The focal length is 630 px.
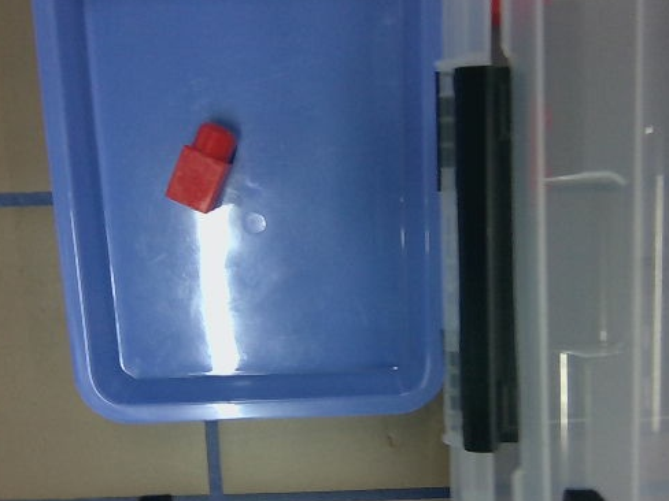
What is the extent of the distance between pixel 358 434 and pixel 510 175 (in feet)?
0.91

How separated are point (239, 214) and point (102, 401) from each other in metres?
0.17

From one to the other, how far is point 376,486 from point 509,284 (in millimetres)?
274

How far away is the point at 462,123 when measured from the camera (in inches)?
10.92

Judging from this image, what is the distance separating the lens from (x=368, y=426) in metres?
0.48

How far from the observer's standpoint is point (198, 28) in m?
0.44

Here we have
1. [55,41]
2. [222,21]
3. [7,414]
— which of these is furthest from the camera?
[7,414]

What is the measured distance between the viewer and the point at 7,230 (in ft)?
1.48

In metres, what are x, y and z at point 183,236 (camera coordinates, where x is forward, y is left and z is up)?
(0.458, 0.110, 0.010)

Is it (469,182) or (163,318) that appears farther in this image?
(163,318)

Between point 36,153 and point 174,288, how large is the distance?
13.5 cm

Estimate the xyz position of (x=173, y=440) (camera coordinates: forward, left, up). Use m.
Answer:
(0.481, 0.124, -0.147)

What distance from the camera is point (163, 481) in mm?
486

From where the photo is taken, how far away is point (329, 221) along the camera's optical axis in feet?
1.51

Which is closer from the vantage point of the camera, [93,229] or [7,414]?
[93,229]

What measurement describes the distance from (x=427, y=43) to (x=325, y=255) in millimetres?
160

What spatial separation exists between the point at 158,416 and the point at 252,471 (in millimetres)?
90

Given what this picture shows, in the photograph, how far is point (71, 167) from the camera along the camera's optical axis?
422mm

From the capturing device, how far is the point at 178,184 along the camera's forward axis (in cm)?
42.7

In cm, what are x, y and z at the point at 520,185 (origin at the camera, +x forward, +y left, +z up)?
(28.1, -8.1, 2.8)

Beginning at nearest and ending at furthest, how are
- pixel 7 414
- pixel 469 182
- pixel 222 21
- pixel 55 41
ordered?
pixel 469 182
pixel 55 41
pixel 222 21
pixel 7 414

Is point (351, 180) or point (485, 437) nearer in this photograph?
point (485, 437)

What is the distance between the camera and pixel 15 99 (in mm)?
439
